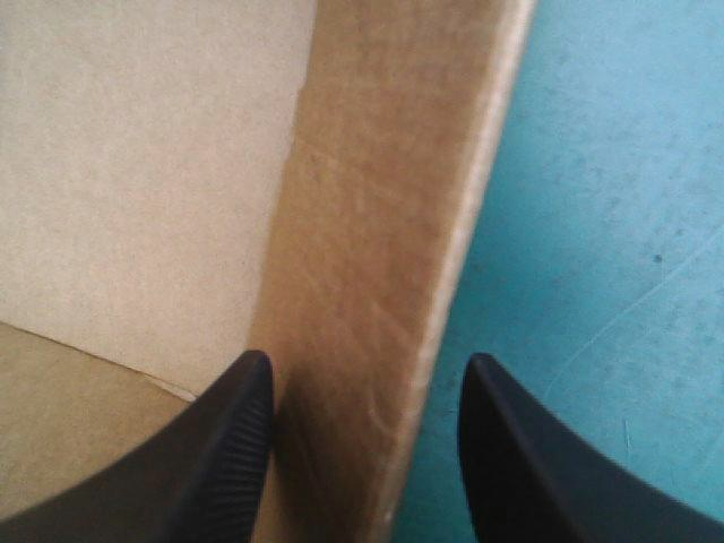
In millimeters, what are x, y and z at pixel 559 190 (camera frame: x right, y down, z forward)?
(59, -16, 167)

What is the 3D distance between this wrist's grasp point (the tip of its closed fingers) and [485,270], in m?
0.069

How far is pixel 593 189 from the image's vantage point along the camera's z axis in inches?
6.49

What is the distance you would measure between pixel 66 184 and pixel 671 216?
0.201 meters

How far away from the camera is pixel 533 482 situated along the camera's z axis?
7.7 centimetres

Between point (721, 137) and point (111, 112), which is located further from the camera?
point (111, 112)

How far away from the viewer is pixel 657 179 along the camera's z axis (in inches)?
6.31

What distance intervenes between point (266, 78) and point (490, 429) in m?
0.132

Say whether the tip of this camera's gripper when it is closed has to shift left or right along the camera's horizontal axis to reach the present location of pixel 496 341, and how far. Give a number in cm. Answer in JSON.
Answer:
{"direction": "right", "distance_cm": 4.2}

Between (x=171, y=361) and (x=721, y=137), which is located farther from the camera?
(x=171, y=361)

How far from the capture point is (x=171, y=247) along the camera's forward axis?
7.81 inches

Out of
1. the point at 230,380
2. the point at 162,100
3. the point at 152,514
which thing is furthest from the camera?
the point at 162,100

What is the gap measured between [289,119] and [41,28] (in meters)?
0.099

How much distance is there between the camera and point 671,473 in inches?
6.65

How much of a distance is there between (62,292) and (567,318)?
0.179 meters

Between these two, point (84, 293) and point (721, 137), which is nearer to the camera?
point (721, 137)

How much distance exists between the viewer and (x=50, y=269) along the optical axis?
8.33 inches

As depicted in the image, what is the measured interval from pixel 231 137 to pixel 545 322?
0.388 feet

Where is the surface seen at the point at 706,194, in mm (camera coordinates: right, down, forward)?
(97, -14, 158)

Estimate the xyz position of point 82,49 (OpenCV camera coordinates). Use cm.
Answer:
(-9.8, -6.9, 19.8)

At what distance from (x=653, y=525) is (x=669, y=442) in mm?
123

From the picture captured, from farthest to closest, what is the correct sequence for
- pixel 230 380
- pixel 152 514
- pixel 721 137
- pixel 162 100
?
pixel 162 100 → pixel 721 137 → pixel 230 380 → pixel 152 514

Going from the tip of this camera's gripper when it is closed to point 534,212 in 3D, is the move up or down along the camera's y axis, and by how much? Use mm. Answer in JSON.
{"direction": "up", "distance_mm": 42}

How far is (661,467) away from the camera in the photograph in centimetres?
17.0

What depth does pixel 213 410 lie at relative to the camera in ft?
0.302

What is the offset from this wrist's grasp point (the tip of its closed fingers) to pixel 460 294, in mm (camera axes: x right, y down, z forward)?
(31, -16, 56)

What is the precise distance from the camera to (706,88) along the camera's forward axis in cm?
15.5
